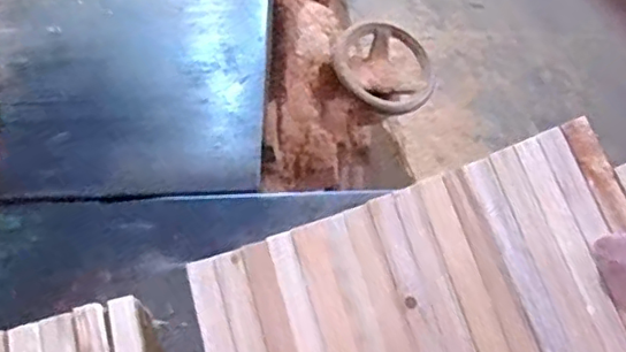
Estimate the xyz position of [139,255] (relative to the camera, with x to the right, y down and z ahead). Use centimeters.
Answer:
(-12.1, 5.6, 48.0)

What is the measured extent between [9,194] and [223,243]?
16.5 cm

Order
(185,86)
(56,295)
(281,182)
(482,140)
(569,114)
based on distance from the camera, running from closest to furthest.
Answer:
(56,295), (185,86), (281,182), (569,114), (482,140)

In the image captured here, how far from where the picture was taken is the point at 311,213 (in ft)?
1.567

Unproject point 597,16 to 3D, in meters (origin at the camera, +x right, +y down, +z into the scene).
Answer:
(0.617, -0.346, 1.363)

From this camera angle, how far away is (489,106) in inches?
50.82

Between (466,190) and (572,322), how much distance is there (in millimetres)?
102

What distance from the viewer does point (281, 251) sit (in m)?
0.416

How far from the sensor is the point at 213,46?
0.535 meters

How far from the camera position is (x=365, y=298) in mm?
401

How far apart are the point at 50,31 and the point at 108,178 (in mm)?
146

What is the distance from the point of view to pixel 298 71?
587 mm

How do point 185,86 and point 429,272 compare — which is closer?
point 429,272

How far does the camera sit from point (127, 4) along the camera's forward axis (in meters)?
0.567

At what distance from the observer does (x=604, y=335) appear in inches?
14.52

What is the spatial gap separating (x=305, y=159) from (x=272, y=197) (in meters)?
0.120

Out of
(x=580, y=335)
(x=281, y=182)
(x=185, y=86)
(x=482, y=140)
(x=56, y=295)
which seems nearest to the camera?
(x=580, y=335)

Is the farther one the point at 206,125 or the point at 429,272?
the point at 206,125

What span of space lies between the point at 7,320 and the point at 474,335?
1.018 ft

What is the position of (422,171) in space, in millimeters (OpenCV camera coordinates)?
(222, -8, 1308)

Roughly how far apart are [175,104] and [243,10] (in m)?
0.097

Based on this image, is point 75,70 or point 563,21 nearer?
point 75,70

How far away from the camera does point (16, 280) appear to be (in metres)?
0.479
